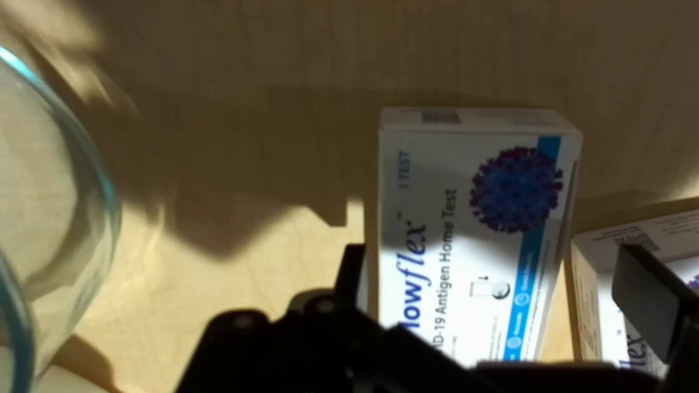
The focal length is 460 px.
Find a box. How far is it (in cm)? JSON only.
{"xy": [479, 164], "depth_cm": 14.9}
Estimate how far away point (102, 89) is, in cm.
16.6
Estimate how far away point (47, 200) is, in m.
0.185
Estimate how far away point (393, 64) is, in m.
0.164
